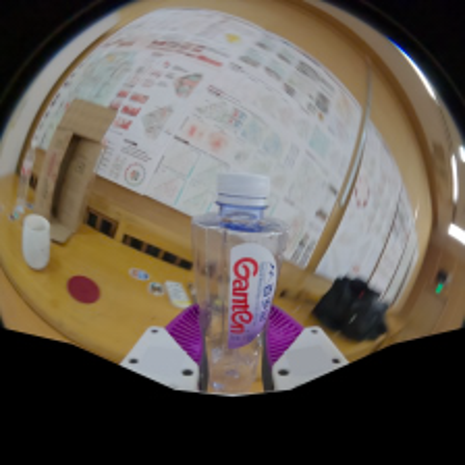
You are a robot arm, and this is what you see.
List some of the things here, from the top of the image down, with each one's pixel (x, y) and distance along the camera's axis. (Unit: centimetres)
research poster: [376, 206]; 103.3 cm
round sticker: [138, 272]; 47.5 cm
round sticker: [156, 287]; 46.5 cm
black bag: [351, 308]; 62.7 cm

